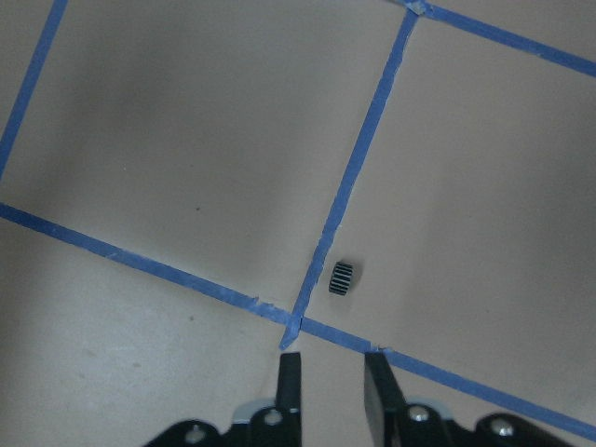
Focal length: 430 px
### the depth at the surface at (545,28)?
1) 15 centimeters 2) 30 centimeters
2)

### Looking at this photo, what's the depth of the surface at (186,367)?
1) 31 centimeters 2) 54 centimeters 3) 93 centimeters
1)

### What distance separates the surface at (328,204) from the camera?
1) 58 centimeters 2) 31 centimeters
2)

### Find the depth of the surface at (547,178).
1) 7 centimeters 2) 15 centimeters 3) 30 centimeters
3)

### The surface at (498,126) — depth?
1) 64 centimeters 2) 7 centimeters 3) 14 centimeters 4) 30 centimeters
4)

### What's the distance to the surface at (228,246) from the camera position?
1) 9 centimeters 2) 17 centimeters 3) 31 centimeters
3)

### Tell me how far into the scene the surface at (532,353) sits, measured from the camera.
1) 30 centimeters 2) 9 centimeters 3) 16 centimeters 4) 56 centimeters
1)

### How far from the surface at (186,367) is the surface at (545,28)?
1) 18 centimeters 2) 35 centimeters
2)

